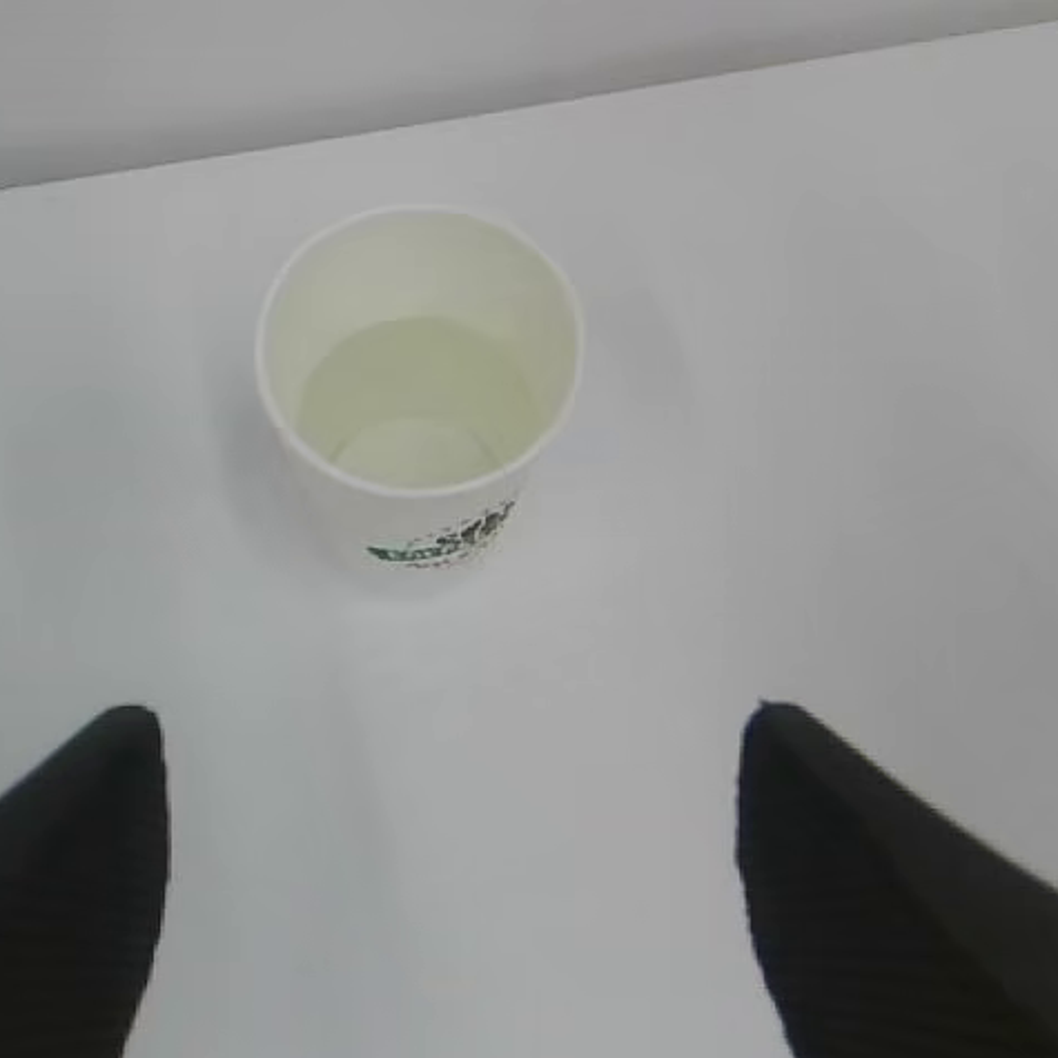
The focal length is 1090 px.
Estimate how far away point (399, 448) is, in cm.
39.2
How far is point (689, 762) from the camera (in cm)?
35.0
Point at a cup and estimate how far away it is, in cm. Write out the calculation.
Pixel: (419, 332)
Edge pixels: (418, 208), (418, 571)
Span in the image = 571 − 208 = 363 px
True span ≈ 10.3 cm
Depth = focal length × true span / span in the image = 1090 × 10.3 / 363 = 30.9 cm
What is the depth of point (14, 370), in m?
0.407
